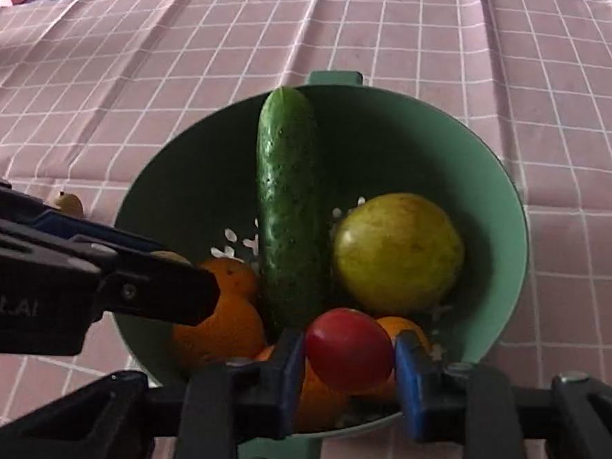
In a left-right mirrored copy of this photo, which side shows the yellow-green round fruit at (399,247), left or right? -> left
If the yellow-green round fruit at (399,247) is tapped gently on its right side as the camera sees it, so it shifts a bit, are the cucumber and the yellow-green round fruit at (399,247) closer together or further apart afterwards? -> closer together
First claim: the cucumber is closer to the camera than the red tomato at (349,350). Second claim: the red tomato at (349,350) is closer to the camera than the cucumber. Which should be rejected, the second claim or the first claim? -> the first claim
